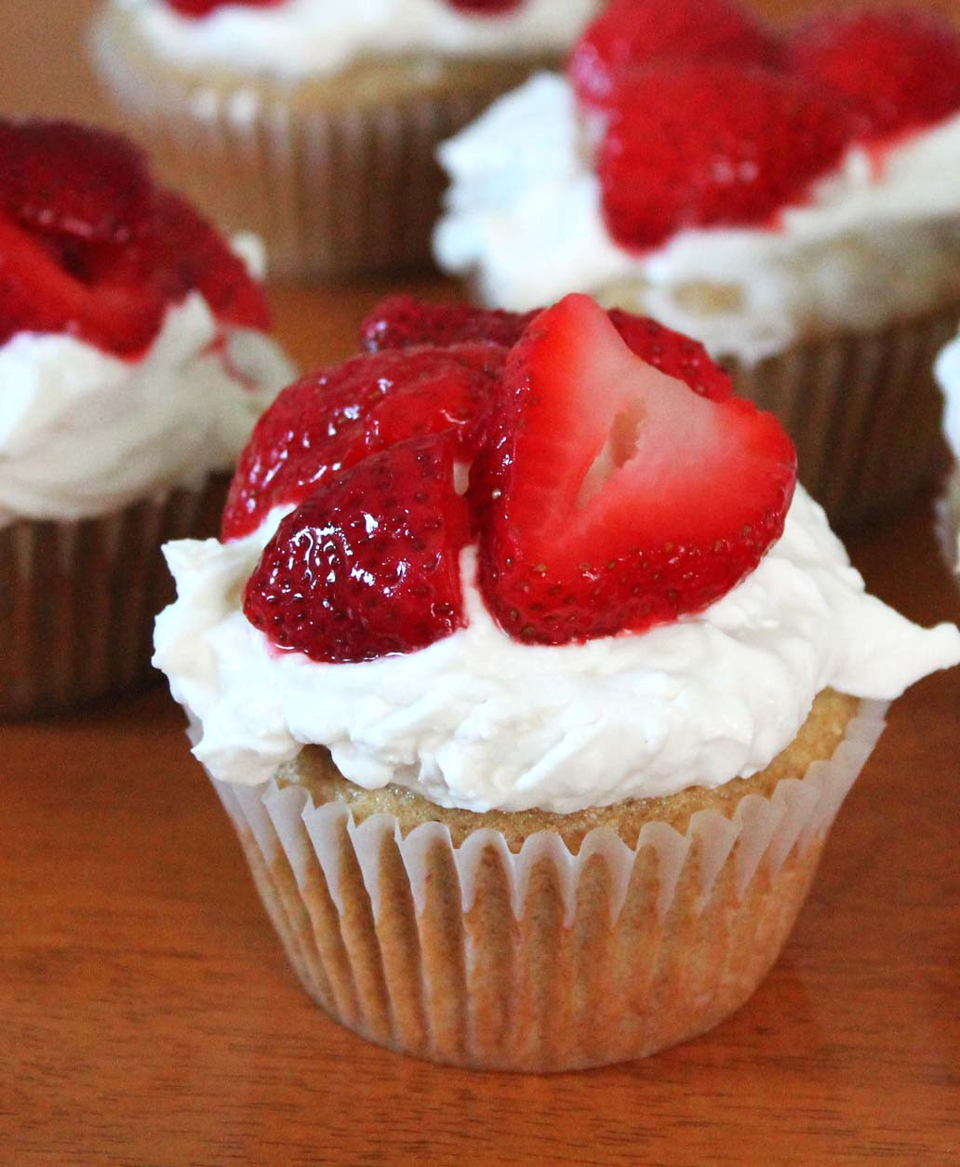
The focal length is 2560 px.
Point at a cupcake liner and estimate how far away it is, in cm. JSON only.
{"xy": [541, 921], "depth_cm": 26.6}
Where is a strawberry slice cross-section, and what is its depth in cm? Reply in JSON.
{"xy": [619, 487], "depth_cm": 25.0}
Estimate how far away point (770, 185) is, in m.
0.34
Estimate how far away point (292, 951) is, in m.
0.28
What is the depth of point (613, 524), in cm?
24.9
